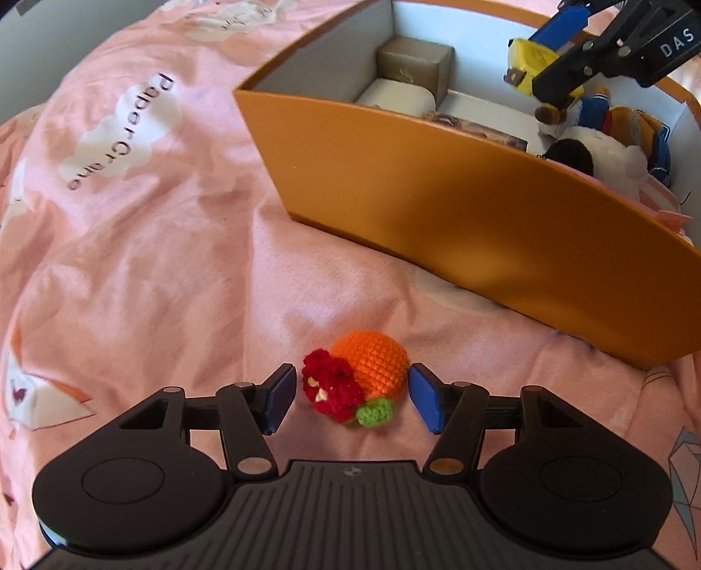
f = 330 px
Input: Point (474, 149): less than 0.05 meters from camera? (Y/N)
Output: N.
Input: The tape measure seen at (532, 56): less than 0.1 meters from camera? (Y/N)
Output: N.
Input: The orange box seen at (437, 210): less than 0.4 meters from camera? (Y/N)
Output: Y.
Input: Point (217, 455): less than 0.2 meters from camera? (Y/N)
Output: Y.
